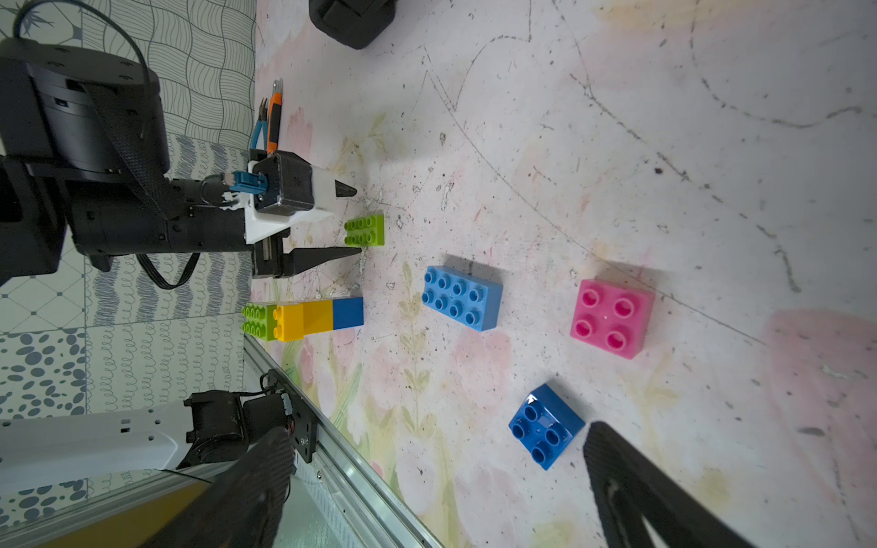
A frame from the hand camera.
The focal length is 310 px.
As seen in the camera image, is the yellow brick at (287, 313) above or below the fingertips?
In the camera image, the yellow brick at (287, 313) is above the fingertips.
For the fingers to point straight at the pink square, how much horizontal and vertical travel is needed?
About 9.0 cm to the right and 0.0 cm up.
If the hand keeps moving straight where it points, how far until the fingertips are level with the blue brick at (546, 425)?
Approx. 6.5 cm.
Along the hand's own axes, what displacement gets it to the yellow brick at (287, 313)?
In the end effector's own frame, reaching the yellow brick at (287, 313) takes a move of 14.1 cm to the left, 7.8 cm down and 17.9 cm forward.
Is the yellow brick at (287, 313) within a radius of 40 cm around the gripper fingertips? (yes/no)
Yes.
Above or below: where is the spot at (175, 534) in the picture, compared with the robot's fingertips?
In the picture, the spot at (175, 534) is below the robot's fingertips.
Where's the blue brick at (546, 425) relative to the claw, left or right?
From what I can see, right.
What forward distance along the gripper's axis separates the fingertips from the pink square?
It's 6.8 cm.
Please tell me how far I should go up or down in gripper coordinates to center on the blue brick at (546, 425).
The up/down move of the end effector in its own frame that lines it up with the blue brick at (546, 425) is 7.5 cm down.
